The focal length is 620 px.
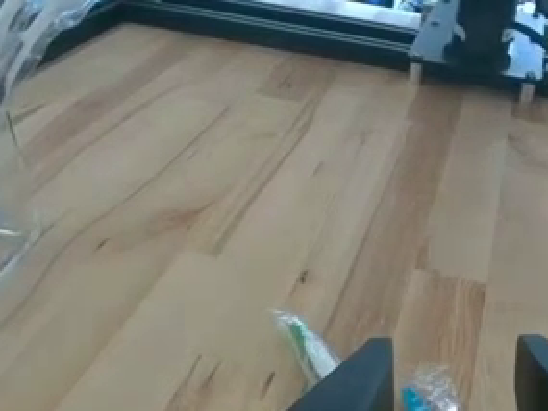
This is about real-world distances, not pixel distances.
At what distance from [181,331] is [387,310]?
105 millimetres

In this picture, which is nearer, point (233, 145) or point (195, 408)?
point (195, 408)

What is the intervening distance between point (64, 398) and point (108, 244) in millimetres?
110

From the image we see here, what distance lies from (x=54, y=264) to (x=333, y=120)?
0.793 ft

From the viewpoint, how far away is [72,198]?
41.8 cm

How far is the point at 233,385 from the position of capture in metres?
0.290

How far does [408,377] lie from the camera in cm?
28.8

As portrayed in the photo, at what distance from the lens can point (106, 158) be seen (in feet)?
1.506

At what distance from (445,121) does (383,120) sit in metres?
0.053

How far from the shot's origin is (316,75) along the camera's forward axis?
1.915 feet

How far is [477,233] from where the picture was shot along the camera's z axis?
38.3 centimetres

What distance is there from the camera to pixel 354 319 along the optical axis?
32.2 cm

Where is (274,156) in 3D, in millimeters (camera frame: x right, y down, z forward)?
(2, -35, 463)

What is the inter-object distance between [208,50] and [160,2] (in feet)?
0.342

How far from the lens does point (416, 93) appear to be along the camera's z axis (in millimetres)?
557

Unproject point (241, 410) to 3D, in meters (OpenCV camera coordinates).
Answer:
(-0.014, 0.091, 0.278)

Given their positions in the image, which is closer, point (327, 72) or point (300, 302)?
point (300, 302)

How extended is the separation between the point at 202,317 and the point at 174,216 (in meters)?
0.092

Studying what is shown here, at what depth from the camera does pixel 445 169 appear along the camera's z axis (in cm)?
44.7

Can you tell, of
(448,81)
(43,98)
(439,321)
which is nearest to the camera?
(439,321)

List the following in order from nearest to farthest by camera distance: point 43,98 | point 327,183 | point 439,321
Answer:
1. point 439,321
2. point 327,183
3. point 43,98

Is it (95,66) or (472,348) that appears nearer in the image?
(472,348)

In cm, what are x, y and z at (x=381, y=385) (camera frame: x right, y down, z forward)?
(1.5, 2.5, 8.3)
